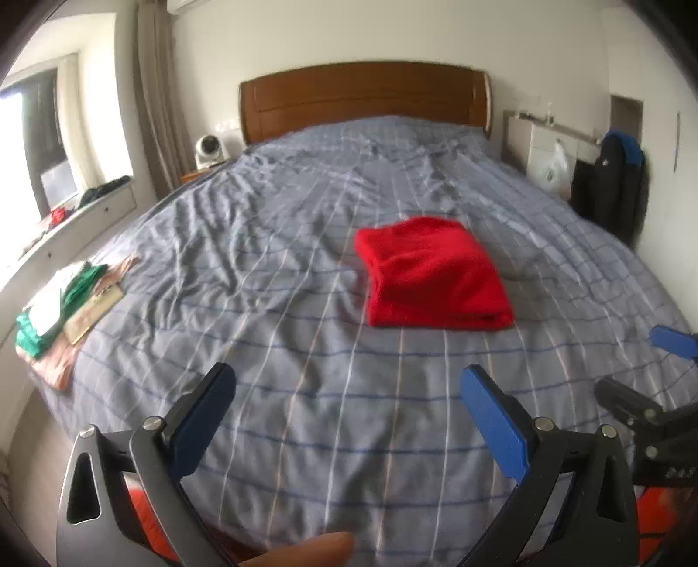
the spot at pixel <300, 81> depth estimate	1.452 meters.
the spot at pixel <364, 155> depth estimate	1.121 meters.
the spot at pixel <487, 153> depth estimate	1.172 meters.
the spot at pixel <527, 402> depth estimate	0.202 meters.
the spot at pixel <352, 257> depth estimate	0.428 meters.
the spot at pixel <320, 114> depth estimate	1.550 meters.
